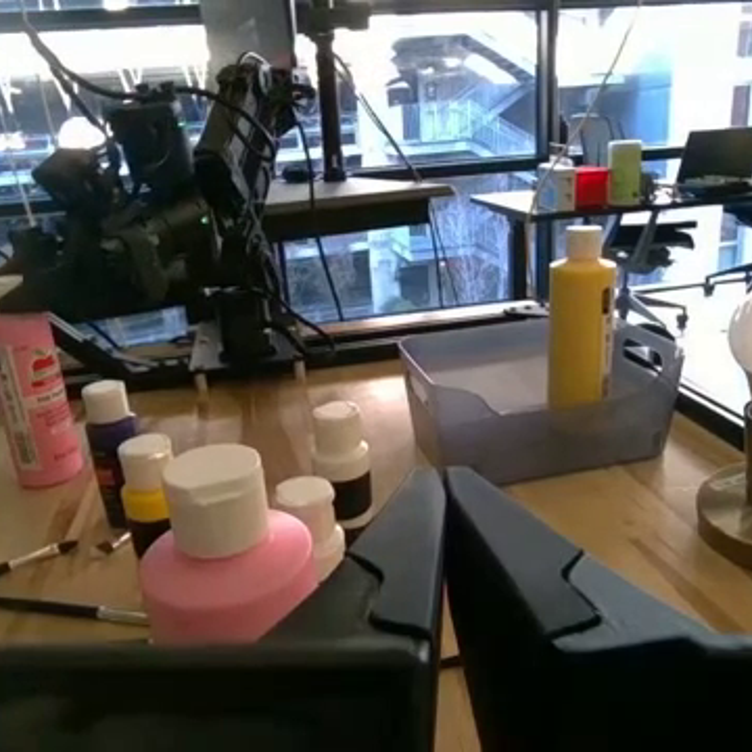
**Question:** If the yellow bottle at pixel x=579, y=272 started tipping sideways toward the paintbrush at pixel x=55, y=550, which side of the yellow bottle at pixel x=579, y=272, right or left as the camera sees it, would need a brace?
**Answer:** left

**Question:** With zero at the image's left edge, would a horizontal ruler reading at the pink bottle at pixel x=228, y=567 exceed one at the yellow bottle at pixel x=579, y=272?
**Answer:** no

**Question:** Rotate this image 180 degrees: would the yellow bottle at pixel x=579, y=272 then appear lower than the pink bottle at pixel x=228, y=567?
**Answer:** yes

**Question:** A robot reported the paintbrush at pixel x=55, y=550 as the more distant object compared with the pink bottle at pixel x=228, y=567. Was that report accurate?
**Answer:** yes

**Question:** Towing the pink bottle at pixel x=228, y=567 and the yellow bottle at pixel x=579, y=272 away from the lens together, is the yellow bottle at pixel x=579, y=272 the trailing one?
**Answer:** no

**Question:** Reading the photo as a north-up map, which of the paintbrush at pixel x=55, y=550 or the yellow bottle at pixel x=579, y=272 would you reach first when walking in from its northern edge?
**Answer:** the yellow bottle

